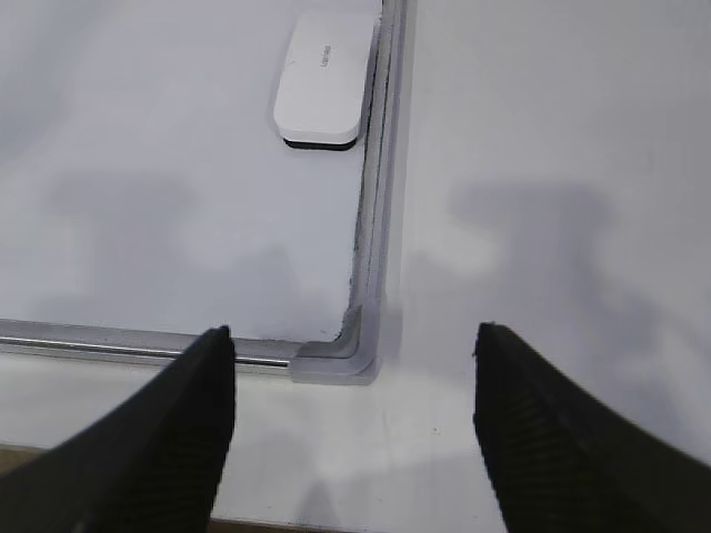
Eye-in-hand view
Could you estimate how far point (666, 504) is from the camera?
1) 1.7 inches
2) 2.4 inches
2) 2.4 inches
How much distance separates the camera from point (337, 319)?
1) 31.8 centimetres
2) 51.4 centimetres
1) 31.8 centimetres
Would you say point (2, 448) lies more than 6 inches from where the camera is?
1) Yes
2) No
1) Yes
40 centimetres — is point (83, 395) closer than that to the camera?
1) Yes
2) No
1) Yes
